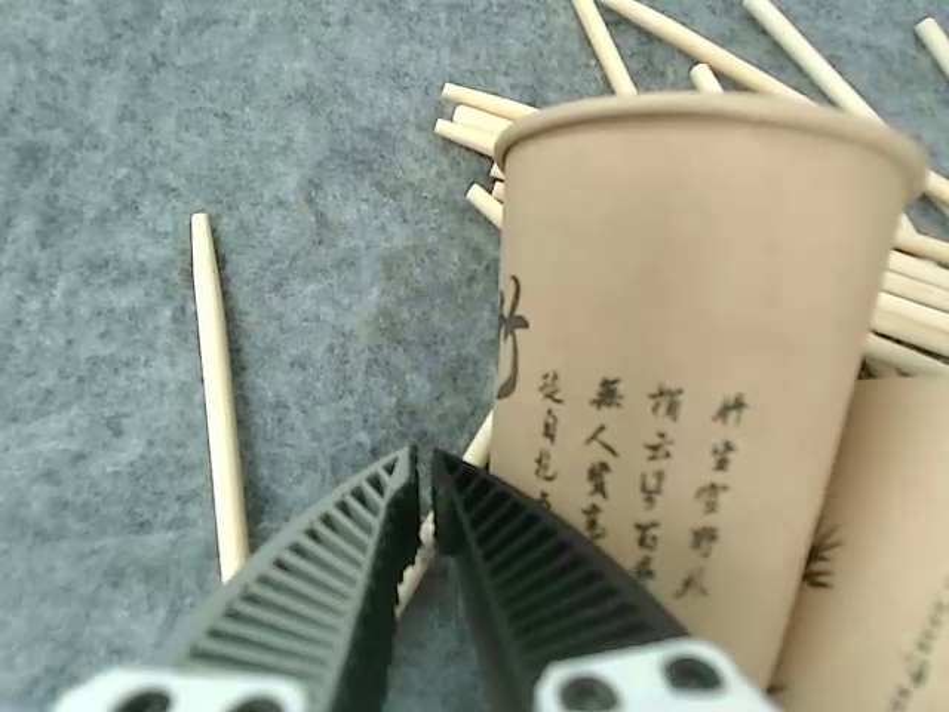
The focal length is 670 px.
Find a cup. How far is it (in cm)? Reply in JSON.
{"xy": [697, 371], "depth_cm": 10.7}
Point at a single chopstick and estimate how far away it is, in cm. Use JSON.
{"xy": [217, 386], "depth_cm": 16.1}
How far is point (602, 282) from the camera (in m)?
0.110
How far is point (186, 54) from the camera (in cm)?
17.1
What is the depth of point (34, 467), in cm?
15.8
